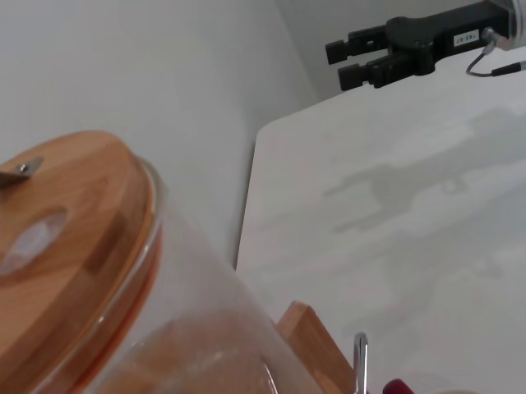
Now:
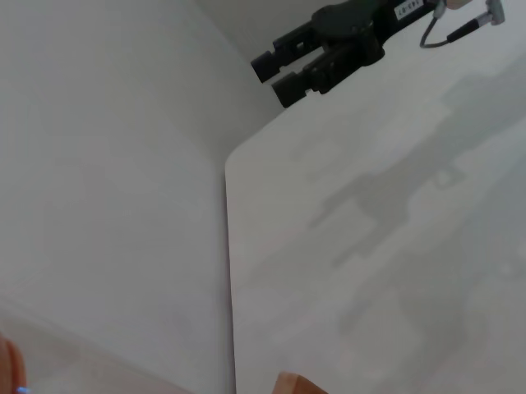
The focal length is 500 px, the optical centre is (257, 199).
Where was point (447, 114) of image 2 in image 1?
[469, 135]
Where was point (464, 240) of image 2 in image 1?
[450, 240]
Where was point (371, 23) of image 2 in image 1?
[431, 43]
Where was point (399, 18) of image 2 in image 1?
[455, 45]
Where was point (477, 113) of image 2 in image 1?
[494, 141]
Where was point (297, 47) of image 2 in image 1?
[367, 43]
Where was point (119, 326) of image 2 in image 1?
hidden
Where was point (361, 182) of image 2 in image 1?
[378, 172]
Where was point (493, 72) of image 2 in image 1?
[519, 110]
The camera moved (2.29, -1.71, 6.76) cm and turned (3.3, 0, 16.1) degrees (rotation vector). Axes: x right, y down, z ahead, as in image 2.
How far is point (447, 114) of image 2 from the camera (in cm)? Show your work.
Same point in image 1: (469, 135)
Lens distortion: small
Without the rotation = (469, 135) rotated by (-3.3, 0, -16.1) degrees = (445, 108)
Shift in y = 108 - 114 = -6 px, too small to triangulate
Depth ≈ 45.5 cm
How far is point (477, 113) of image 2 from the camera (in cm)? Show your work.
Same point in image 1: (494, 141)
Lens distortion: small
Without the rotation = (494, 141) rotated by (-3.3, 0, -16.1) degrees = (471, 107)
Shift in x = 471 - 477 = -6 px, too small to triangulate
Depth ≈ 43.1 cm
